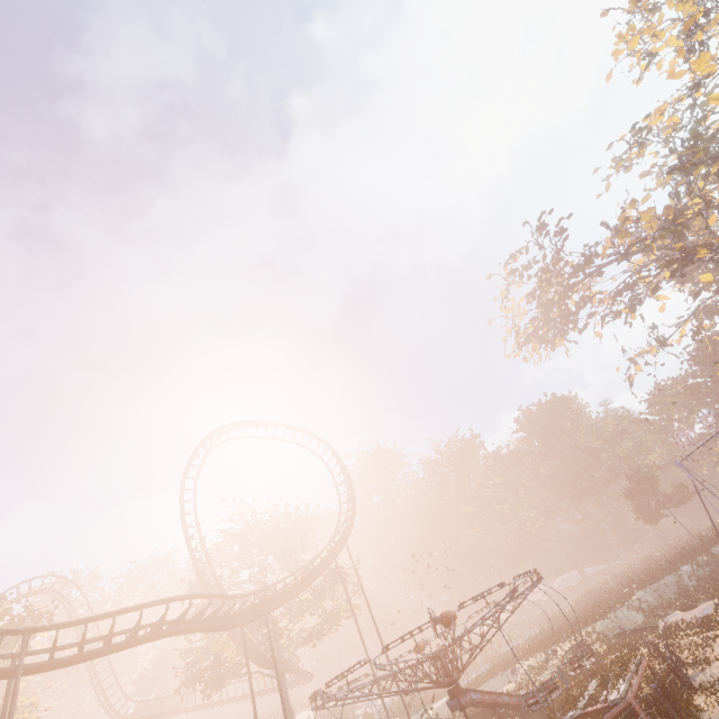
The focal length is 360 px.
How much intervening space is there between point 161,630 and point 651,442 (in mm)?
71624

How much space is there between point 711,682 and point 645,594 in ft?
74.3

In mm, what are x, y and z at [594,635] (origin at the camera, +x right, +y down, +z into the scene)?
(14096, 16519, 21531)

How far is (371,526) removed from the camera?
2813 inches

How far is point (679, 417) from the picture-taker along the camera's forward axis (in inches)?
2309

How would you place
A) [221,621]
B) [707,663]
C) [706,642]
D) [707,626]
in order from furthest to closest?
[221,621] → [707,626] → [706,642] → [707,663]

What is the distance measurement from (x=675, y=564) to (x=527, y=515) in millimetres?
50487

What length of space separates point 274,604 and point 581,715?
54.6ft

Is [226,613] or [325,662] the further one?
[325,662]

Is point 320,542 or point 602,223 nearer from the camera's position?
point 602,223

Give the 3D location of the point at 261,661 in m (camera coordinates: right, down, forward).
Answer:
(-7.71, 23.65, 28.19)

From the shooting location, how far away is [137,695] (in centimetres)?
4881

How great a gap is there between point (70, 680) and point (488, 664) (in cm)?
6433

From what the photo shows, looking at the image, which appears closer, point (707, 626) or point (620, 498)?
point (707, 626)

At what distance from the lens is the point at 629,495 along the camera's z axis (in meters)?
44.1

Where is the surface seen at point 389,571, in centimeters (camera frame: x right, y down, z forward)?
(606, 4311, 7319)

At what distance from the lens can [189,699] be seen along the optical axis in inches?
1953

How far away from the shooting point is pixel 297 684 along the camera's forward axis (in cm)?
4134

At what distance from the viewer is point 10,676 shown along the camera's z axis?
12.6 meters

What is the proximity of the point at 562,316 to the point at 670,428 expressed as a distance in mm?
46799

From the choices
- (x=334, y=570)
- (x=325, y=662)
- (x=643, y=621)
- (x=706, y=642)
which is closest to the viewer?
(x=706, y=642)

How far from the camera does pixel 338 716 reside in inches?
1489

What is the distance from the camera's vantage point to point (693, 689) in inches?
363
